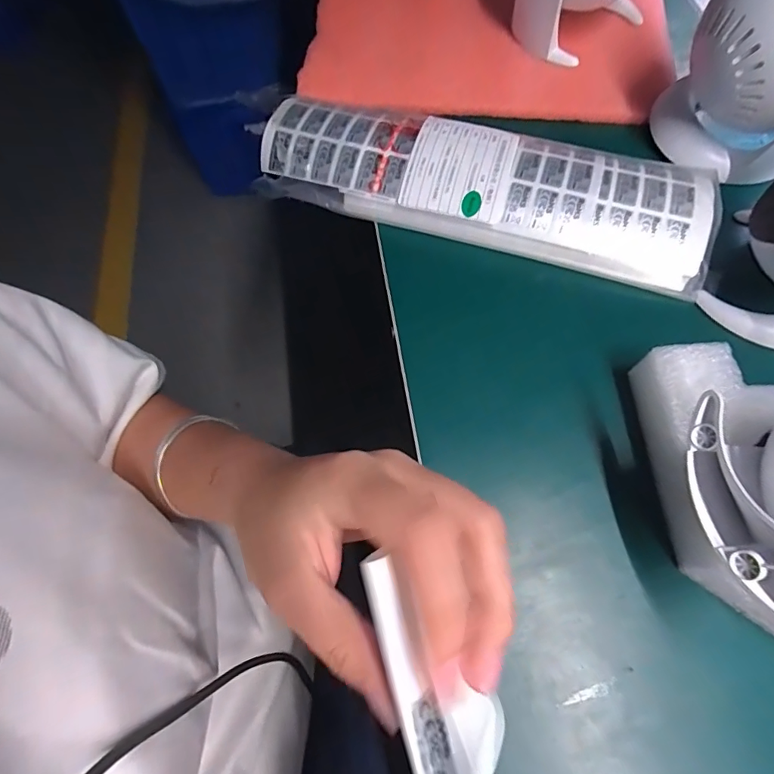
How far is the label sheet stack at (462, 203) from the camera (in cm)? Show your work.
Opposite edges: (264, 128), (715, 240)
Real size ≈ 35.5 cm
Apparent size = √((715 - 264)² + (240 - 128)²) = 465 px
Focal length ≈ 450 px
Distance from the camera = focal length · real size / apparent size = 450 · 35.5 / 465 = 34.4 cm
